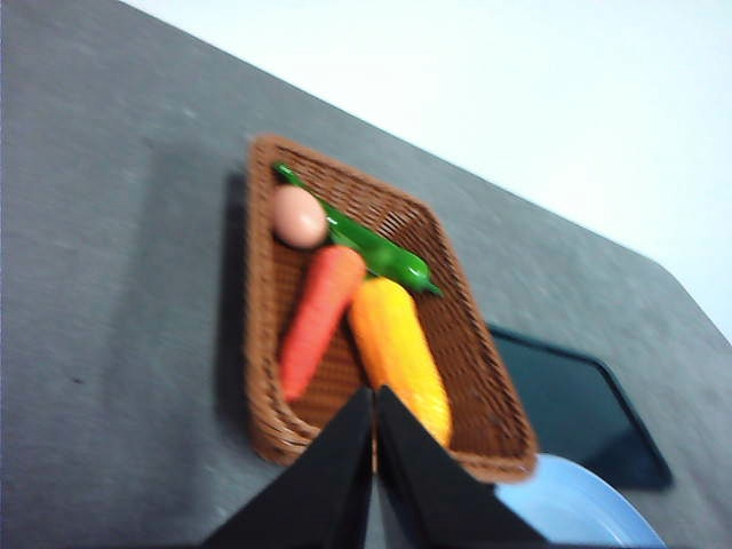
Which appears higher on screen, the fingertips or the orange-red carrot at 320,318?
the orange-red carrot at 320,318

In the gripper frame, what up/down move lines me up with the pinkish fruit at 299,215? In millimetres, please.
down by 30

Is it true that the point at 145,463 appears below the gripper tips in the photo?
yes

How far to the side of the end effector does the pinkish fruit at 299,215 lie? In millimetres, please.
left by 62

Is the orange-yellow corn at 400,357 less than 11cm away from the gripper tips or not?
no

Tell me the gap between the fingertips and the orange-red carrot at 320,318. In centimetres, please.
22.8

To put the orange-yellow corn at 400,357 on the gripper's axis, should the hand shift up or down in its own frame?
down

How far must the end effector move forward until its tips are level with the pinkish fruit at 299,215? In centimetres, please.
30.3

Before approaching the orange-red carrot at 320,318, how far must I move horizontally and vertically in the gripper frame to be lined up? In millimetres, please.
left by 37, then down by 78

